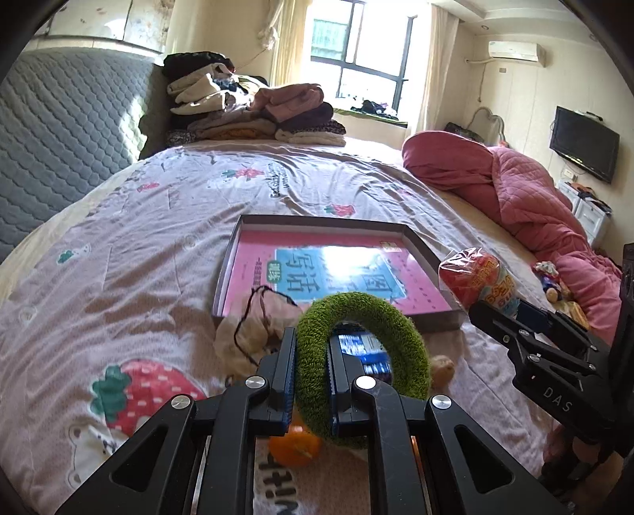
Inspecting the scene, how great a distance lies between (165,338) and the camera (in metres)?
0.213

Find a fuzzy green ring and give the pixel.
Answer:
(380,317)

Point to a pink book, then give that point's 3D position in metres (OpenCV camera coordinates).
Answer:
(277, 254), at (-0.051, -0.025, 0.353)

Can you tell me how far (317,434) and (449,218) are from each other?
2.052 feet

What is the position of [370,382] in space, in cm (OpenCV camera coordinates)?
(1.9, 3.8, 7.6)

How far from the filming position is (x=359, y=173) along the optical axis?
2.357ft

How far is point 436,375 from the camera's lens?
0.194 m

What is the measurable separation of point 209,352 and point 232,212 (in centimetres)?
29.2

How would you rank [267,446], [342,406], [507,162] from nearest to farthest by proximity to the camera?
[342,406] < [267,446] < [507,162]

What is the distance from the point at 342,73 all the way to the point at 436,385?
12.182 ft

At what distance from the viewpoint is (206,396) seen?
0.169m

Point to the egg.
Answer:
[480,277]

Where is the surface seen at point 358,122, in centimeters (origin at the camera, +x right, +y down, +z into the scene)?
(53.8, -177.5, 249.2)

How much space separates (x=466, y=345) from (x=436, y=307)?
0.066 m

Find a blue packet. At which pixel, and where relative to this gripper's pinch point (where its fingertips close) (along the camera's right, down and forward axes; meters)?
(365, 349), offset (0.046, 0.034, 0.075)

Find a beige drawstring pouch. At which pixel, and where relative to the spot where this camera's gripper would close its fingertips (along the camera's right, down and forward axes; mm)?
[254,329], offset (-45, 9, 49)

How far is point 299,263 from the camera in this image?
0.339 metres

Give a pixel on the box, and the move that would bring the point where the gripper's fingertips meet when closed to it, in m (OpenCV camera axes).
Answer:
[230, 254], offset (-0.109, -0.058, 0.181)

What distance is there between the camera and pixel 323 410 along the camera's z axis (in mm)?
86

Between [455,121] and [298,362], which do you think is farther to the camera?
[455,121]

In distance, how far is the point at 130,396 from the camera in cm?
14.7

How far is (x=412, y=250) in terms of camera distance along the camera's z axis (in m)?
0.399
